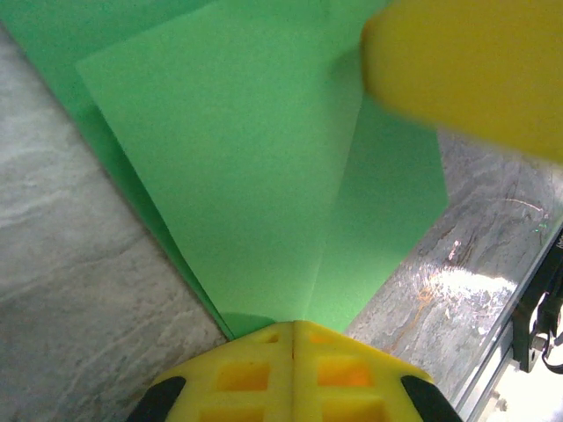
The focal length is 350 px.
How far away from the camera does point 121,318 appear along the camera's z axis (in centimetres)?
6.4

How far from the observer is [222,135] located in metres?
0.070

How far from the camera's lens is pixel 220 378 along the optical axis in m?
0.068

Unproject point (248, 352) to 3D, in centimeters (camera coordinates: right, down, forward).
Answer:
(-0.8, 3.0, 7.3)

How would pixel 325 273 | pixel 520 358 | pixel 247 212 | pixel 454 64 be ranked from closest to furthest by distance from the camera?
pixel 454 64, pixel 247 212, pixel 325 273, pixel 520 358

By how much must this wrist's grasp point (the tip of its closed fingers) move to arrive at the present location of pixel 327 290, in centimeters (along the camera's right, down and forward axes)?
(1.1, -1.2, 0.8)

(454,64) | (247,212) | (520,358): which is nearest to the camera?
(454,64)

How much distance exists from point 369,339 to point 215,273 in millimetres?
72

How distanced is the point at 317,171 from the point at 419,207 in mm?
55

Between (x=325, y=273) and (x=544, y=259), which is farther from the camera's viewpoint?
(x=544, y=259)

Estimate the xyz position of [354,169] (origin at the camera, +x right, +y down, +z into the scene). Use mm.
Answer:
(20, -12, 99)

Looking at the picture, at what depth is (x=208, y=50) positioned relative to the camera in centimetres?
6.5

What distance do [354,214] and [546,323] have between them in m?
0.244

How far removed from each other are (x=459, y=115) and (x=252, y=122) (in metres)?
0.040

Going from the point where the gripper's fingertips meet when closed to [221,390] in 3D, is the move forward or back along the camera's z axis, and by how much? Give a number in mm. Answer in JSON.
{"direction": "back", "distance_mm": 31}

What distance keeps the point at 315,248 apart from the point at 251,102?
42 millimetres

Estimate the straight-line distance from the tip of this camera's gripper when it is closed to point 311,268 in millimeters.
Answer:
20

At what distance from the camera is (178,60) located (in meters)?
0.062

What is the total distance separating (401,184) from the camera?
11.6cm

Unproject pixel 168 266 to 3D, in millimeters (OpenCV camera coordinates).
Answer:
(-23, 11, 69)

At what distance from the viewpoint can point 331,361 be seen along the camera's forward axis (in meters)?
0.071

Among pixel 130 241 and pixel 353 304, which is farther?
pixel 353 304

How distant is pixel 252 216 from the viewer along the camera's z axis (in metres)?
0.079

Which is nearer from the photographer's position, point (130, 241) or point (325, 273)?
point (130, 241)

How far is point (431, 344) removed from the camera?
158 mm

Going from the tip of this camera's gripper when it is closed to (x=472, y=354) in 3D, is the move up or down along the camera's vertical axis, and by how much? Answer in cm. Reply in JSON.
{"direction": "down", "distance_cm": 4.8}
